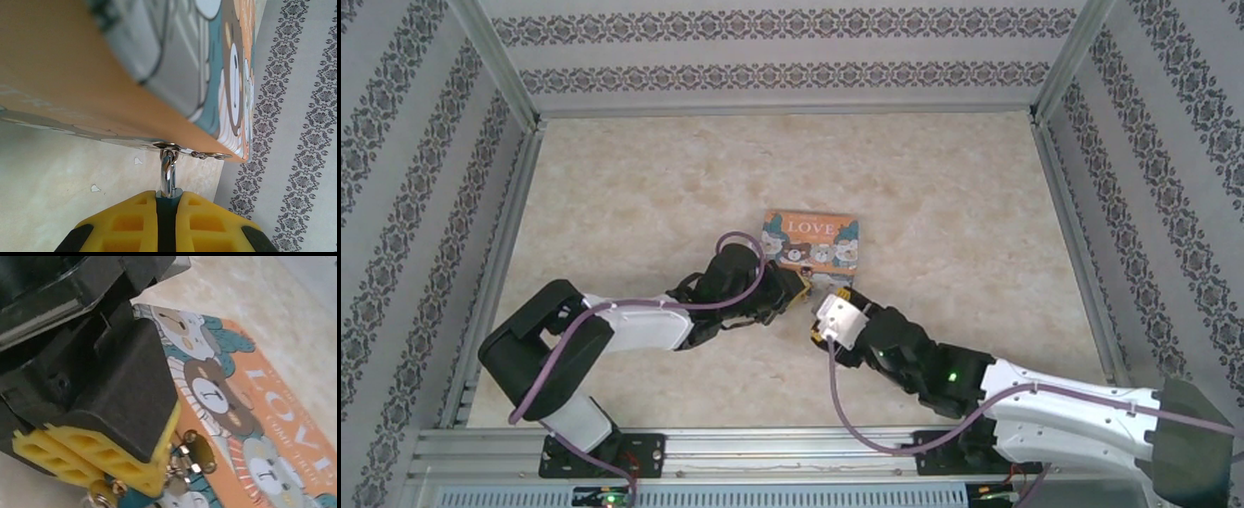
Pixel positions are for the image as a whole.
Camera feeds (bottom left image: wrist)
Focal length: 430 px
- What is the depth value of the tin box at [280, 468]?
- ~22.2 centimeters.
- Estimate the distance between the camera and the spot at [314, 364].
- ~50.2 centimeters.
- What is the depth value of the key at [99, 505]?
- ~17.2 centimeters.
